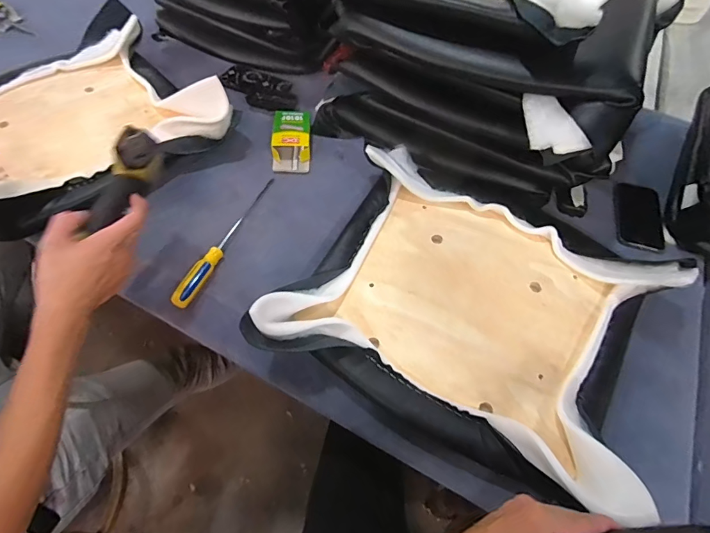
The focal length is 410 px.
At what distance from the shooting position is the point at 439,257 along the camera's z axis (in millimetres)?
681

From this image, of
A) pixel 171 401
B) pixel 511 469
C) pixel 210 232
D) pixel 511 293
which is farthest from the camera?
pixel 171 401

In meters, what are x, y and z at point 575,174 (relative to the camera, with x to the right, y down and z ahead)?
(0.386, -0.161, 0.723)

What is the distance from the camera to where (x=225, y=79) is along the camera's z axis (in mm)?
987

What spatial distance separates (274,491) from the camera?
123.8 cm

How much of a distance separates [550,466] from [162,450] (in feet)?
3.825

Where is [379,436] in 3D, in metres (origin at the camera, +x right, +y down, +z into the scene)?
(0.035, 0.236, 0.575)

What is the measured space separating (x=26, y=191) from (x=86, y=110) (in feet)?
0.886

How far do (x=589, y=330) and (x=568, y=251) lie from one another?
137 millimetres

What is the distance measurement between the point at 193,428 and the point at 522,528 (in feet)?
3.774

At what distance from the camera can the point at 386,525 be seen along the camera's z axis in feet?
2.138

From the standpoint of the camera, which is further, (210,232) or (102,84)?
(102,84)

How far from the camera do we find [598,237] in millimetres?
806

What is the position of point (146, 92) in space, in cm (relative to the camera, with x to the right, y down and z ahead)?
(-44.7, -37.2, 87.3)

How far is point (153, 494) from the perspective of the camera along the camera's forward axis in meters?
1.199

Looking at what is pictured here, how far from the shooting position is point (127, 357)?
139.8cm

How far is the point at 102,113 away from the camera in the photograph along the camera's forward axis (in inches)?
33.29

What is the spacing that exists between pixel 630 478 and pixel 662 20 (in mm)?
850

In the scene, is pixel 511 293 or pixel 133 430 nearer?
pixel 511 293

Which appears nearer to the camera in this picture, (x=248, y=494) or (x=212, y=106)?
(x=212, y=106)

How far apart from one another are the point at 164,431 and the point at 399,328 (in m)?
1.148

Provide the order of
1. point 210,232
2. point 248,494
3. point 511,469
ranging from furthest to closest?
point 248,494
point 210,232
point 511,469

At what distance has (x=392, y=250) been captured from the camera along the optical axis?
68.4 centimetres
